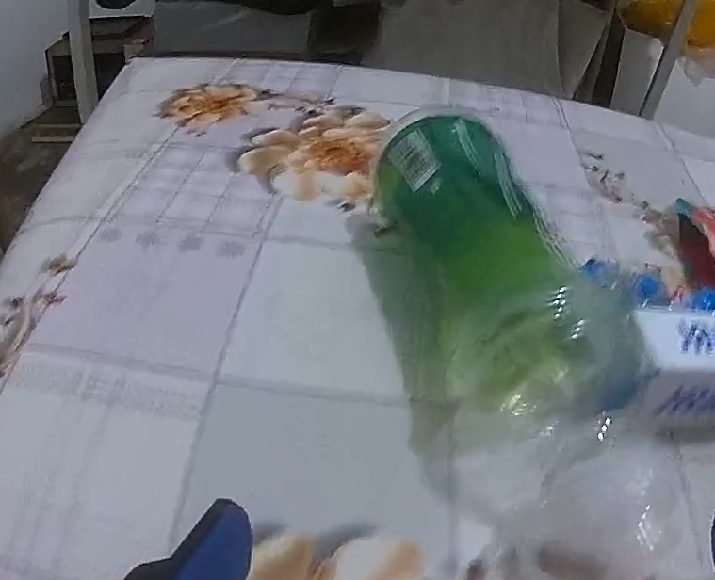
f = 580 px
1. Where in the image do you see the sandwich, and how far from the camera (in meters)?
This image doesn't seem to have a sandwich in it.
2. Compare the depth of the counter located at [122, 330] and pixel [132, 151]. Which is farther?
Ranking the counter located at [122, 330] and pixel [132, 151] by depth, the farther comes out as pixel [132, 151].
3. What is the direct line distance between pixel [472, 380] and pixel [287, 169]?
As the crow flies, pixel [472, 380] to pixel [287, 169] is 0.220 m.
